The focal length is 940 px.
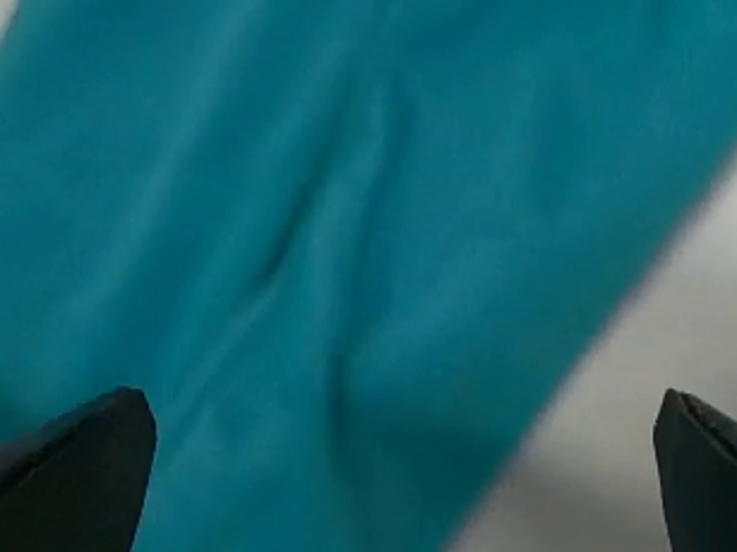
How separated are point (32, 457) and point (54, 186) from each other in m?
0.205

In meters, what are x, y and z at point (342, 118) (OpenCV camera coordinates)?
(-0.007, -0.042, 0.256)

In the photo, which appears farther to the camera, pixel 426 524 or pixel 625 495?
pixel 426 524

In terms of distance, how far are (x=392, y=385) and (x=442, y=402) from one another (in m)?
0.015

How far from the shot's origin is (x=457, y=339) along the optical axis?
0.246 meters

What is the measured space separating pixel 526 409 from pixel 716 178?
0.246ft

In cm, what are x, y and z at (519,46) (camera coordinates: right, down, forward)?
(3.8, -5.7, 23.3)

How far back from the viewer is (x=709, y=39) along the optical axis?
21.4cm

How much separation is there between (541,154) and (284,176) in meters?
0.075

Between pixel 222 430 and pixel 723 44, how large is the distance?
174mm

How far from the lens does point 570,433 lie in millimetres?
241

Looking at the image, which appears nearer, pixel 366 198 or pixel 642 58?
pixel 642 58

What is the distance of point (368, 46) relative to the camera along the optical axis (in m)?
0.251

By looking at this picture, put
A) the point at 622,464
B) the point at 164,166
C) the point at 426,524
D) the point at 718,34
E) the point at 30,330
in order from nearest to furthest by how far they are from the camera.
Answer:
the point at 718,34 < the point at 622,464 < the point at 426,524 < the point at 164,166 < the point at 30,330

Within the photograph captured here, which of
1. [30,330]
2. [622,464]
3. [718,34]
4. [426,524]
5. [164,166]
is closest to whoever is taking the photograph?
[718,34]

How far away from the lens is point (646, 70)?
0.719 feet

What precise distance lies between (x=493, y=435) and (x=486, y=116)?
83 millimetres

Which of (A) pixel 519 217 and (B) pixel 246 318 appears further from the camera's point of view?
(B) pixel 246 318

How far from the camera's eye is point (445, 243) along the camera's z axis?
0.245 meters

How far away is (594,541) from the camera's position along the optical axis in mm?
240

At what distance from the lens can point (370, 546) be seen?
0.864ft

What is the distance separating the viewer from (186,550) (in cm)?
29.0

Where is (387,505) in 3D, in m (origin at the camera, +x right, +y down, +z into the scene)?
(0.006, 0.064, 0.260)
